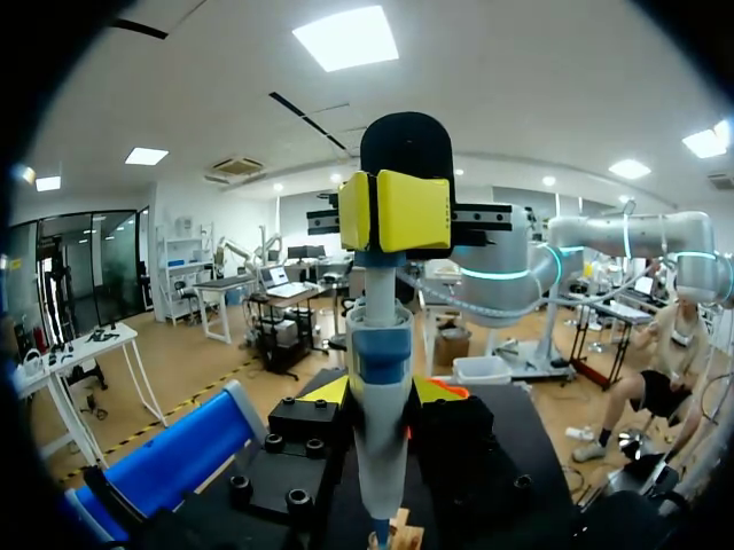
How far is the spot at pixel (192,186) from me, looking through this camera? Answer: about 343 cm
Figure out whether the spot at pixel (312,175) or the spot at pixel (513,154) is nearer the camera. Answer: the spot at pixel (513,154)
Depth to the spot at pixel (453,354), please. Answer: about 223 cm
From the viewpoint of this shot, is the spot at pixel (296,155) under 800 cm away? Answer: yes
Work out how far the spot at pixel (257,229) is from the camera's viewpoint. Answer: about 542 cm
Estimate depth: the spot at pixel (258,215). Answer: about 542 cm
